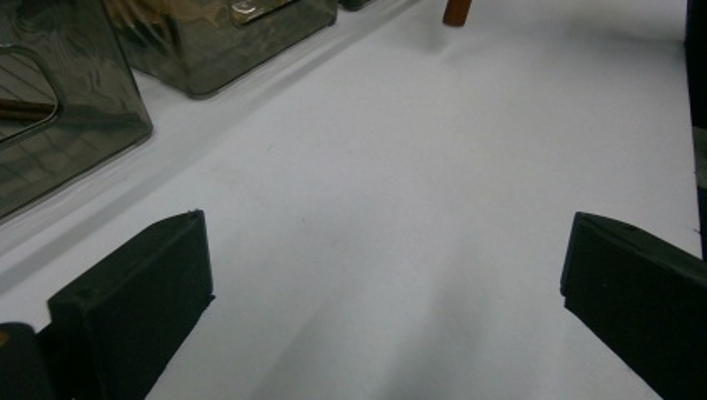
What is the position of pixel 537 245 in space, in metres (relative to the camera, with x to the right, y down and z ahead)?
(0.084, 0.021, 0.165)

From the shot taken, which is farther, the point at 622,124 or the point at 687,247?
the point at 622,124

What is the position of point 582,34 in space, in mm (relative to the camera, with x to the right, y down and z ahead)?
(209, -151, 327)

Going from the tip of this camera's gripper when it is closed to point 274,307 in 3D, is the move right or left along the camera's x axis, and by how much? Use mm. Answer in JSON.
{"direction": "left", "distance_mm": 39}

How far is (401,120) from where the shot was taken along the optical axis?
0.713ft

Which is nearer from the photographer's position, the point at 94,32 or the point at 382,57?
the point at 94,32

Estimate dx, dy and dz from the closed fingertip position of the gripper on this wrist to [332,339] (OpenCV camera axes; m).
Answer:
(-0.017, 0.043, 0.016)

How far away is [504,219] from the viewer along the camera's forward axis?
173 mm

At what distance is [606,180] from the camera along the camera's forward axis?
19.9 cm

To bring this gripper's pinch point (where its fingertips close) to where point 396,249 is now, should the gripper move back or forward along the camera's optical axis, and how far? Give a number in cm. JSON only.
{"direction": "forward", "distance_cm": 4.4}

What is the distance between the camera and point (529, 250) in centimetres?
16.2

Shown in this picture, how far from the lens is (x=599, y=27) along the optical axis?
340 mm

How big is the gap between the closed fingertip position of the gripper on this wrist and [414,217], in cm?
5.9

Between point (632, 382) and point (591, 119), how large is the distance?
0.559 ft

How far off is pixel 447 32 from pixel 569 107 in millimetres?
119

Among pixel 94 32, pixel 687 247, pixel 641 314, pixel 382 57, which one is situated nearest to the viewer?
pixel 641 314

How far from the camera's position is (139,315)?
0.06 metres

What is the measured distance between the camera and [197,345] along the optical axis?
0.406 ft

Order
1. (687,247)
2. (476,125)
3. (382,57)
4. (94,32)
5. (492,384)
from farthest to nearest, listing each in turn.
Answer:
(382,57)
(476,125)
(687,247)
(94,32)
(492,384)

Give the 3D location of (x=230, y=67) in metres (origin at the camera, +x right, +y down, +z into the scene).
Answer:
(-0.074, -0.080, 0.218)

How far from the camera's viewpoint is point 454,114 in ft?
0.74

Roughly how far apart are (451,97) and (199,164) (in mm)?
161

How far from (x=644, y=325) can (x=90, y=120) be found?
0.20 metres

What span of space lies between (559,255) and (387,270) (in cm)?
8.0

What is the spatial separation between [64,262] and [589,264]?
17.5 centimetres

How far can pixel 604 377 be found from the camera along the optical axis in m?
0.13

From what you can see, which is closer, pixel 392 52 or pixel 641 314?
pixel 641 314
